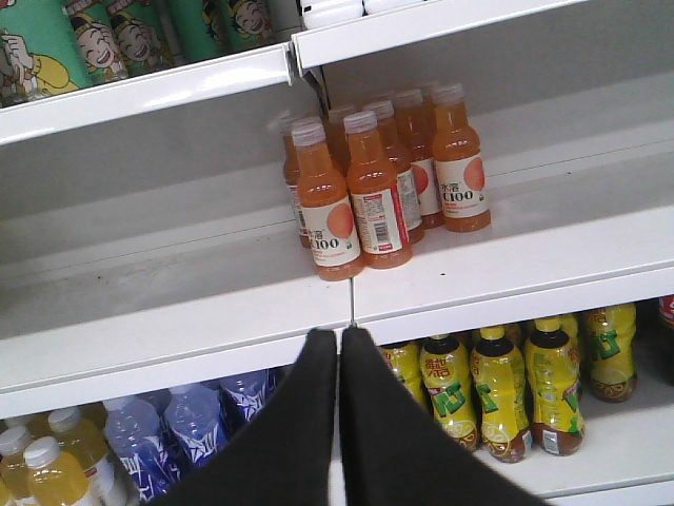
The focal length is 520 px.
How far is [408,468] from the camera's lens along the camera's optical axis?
0.07m

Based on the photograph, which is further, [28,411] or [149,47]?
[149,47]

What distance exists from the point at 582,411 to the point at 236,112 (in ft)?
2.26

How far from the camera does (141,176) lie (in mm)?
869

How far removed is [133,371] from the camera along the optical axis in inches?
23.19

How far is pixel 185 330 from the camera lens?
2.111 ft

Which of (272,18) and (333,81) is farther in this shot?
(333,81)

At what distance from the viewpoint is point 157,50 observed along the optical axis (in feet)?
2.28

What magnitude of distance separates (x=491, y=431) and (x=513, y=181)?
0.39 metres

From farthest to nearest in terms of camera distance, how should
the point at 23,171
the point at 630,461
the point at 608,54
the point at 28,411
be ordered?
the point at 23,171 → the point at 608,54 → the point at 630,461 → the point at 28,411

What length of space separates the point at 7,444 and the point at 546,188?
0.85m

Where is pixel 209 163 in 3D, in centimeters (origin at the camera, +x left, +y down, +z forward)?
(20.9, -12.2, 86.0)

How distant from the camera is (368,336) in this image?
0.366 feet

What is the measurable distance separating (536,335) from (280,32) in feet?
1.78

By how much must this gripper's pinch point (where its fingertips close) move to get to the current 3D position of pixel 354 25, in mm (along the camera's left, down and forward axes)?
(-16, -213, 332)

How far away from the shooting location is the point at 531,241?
2.131 ft

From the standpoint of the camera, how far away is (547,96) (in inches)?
31.79

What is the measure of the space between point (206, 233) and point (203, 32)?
0.33m

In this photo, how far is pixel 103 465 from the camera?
754 mm

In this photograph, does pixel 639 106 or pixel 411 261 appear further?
pixel 639 106

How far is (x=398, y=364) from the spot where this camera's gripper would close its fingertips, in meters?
0.63

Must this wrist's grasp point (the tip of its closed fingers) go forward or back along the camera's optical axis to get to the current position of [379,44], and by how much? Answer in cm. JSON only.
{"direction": "forward", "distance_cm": 33.5}

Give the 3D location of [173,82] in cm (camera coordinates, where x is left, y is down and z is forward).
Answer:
(14.6, -13.9, 46.9)

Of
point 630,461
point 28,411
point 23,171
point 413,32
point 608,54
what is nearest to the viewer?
point 413,32

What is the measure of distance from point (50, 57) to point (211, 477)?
1.805 ft

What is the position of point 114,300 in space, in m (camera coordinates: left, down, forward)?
(0.328, 0.094, 0.777)

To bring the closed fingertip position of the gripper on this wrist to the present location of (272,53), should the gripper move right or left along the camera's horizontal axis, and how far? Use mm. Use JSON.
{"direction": "left", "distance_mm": 56}
